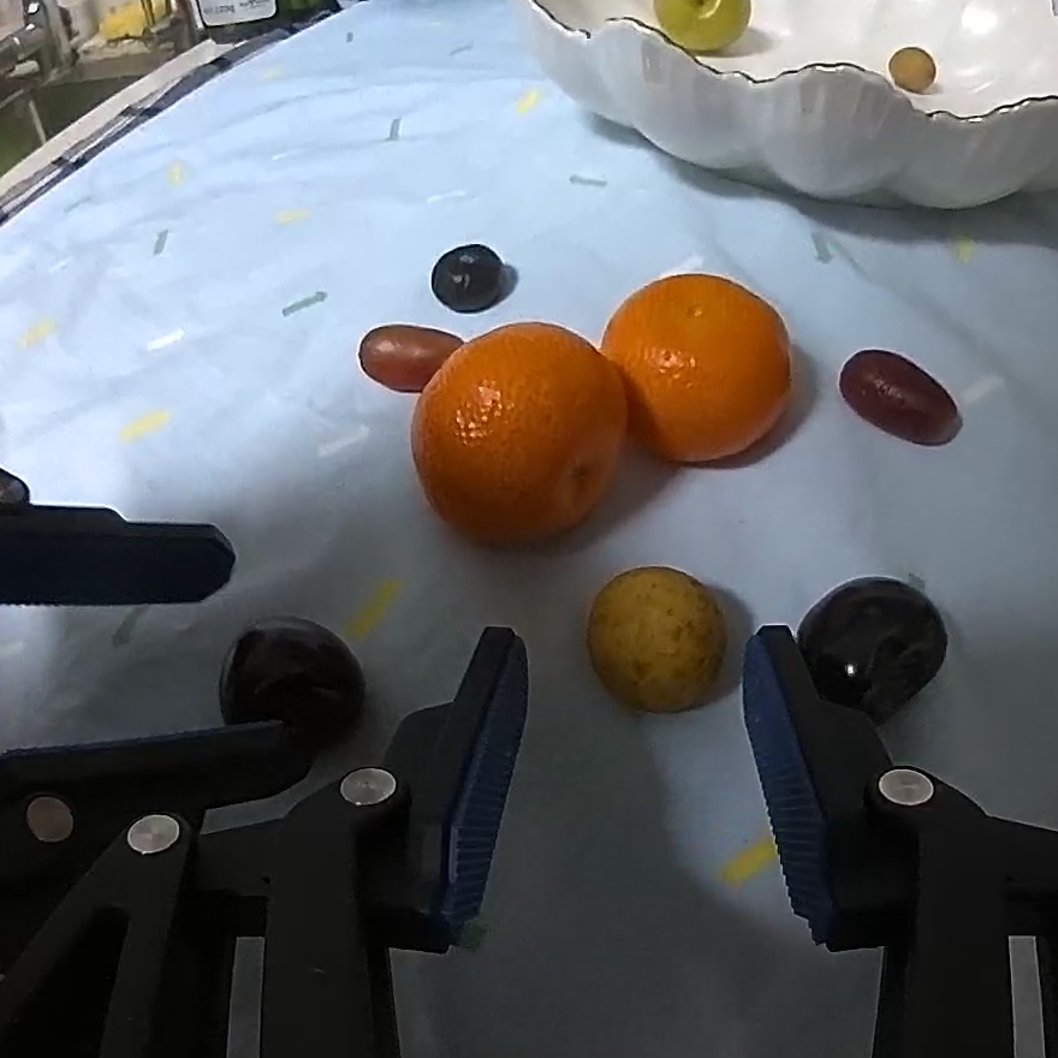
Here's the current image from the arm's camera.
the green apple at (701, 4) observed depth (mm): 305
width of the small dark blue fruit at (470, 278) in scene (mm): 22
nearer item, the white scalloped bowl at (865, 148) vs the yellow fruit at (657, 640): yellow fruit
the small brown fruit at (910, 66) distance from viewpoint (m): 0.30
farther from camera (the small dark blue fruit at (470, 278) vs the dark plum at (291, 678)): small dark blue fruit
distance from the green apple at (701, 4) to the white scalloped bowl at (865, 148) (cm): 17
